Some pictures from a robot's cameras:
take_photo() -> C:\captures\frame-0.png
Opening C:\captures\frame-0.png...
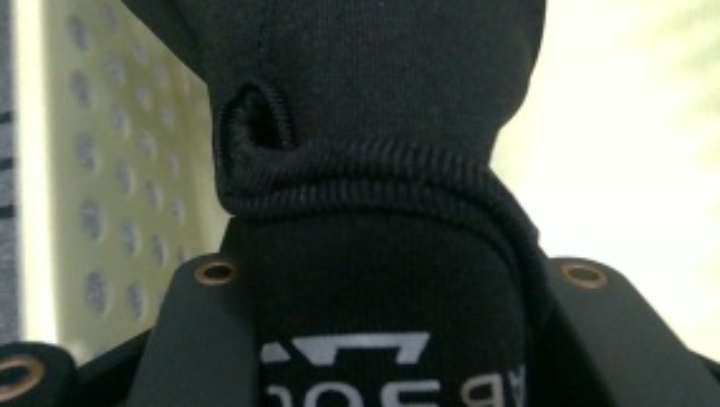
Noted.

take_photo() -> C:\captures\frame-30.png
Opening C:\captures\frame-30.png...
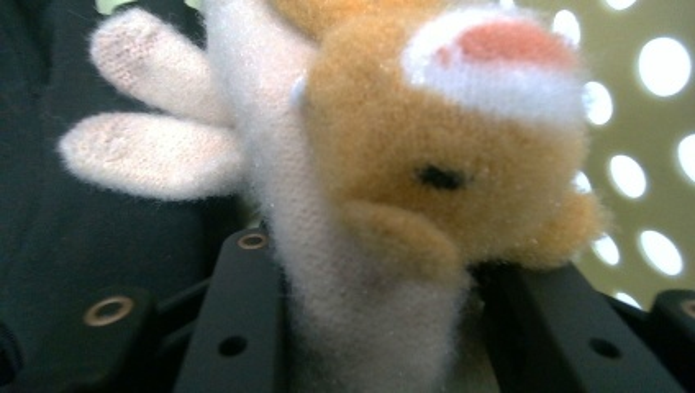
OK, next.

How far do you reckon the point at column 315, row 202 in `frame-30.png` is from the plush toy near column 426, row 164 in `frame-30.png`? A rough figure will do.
0.02 m
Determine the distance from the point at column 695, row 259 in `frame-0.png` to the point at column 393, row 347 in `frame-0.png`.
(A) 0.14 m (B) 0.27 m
(A)
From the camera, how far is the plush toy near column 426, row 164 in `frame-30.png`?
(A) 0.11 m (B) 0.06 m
(B)
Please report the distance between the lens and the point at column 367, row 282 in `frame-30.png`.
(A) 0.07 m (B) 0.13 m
(A)
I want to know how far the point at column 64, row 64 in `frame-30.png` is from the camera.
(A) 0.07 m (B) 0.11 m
(B)
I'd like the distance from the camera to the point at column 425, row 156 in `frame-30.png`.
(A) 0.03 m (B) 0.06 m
(B)
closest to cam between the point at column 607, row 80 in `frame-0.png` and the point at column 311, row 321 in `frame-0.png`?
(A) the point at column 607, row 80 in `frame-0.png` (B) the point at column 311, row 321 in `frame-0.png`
(B)
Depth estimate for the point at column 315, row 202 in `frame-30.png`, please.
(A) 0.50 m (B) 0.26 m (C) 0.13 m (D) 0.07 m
(D)
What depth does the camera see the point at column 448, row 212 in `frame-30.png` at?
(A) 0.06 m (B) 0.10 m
(A)
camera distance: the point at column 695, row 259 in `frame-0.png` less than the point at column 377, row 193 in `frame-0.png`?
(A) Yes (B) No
(B)
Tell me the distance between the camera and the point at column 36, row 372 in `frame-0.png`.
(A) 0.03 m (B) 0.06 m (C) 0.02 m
(B)
